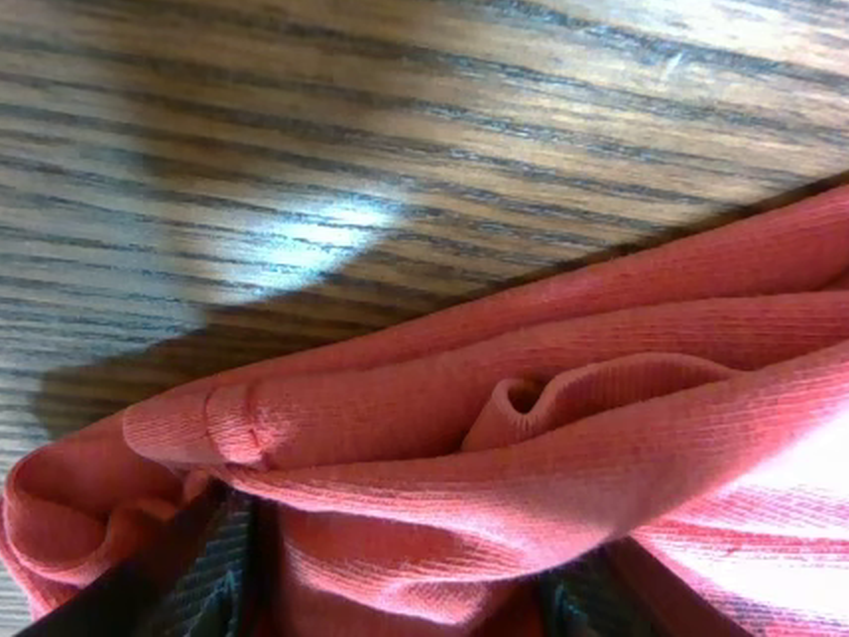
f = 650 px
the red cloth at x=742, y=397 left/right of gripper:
right
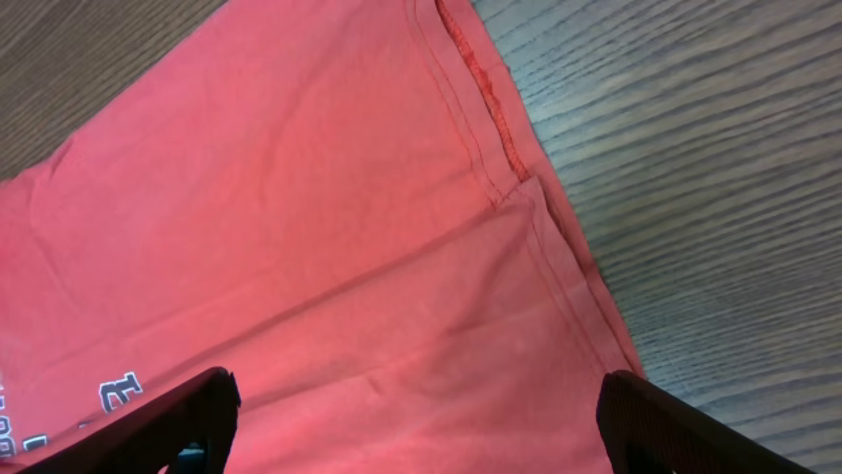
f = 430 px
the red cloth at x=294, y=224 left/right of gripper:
left
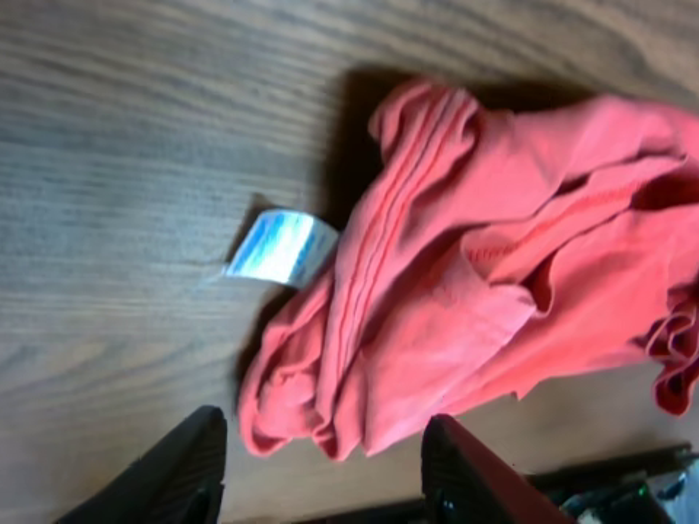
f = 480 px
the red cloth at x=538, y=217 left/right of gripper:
right
